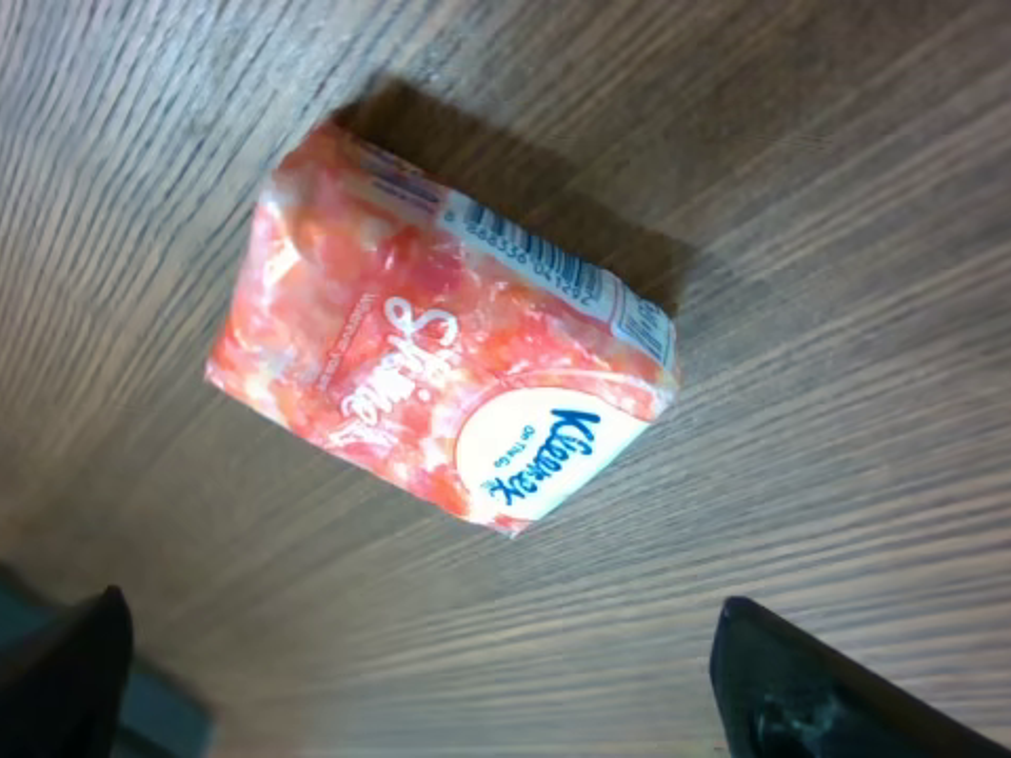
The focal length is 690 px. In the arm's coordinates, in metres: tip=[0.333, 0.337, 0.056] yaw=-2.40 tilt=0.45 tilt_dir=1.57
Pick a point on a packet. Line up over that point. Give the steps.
Packet: at (453, 354)
Spot straight below the gripper: (492, 422)
Error right in the image ~ -0.008 m
Error up in the image ~ 0.013 m
Image right, in the arm's axes = (cos(yaw), sin(yaw)) = (cos(-2.40), sin(-2.40)) = (-0.737, -0.675)
Image up, in the arm's axes = (-sin(yaw), cos(yaw)) = (0.675, -0.737)
Move = error right * image right + error up * image up = -0.008 * (-0.737, -0.675) + 0.013 * (0.675, -0.737) = (0.015, -0.004) m
New position = tip + move = (0.333, 0.337) + (0.015, -0.004) = (0.348, 0.333) m
Length of the move = sqrt(0.015**2 + (-0.004)**2) = 0.016 m
Already lined up (within 0.02 m)? 0.016 < 0.02, so yes
